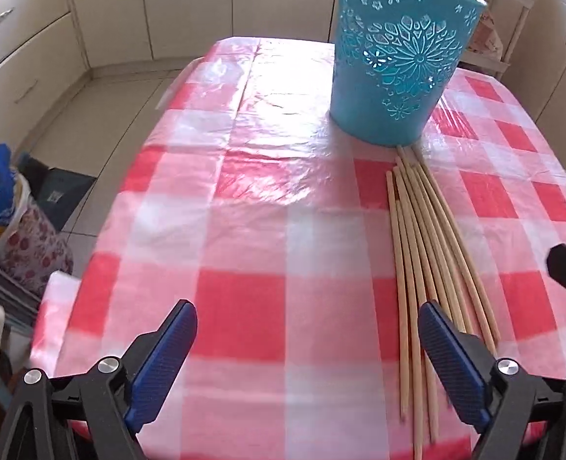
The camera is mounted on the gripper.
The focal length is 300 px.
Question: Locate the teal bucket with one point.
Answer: (398, 60)

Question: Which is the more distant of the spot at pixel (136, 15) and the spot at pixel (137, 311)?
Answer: Given the spot at pixel (136, 15) and the spot at pixel (137, 311), the farther one from the lens is the spot at pixel (136, 15).

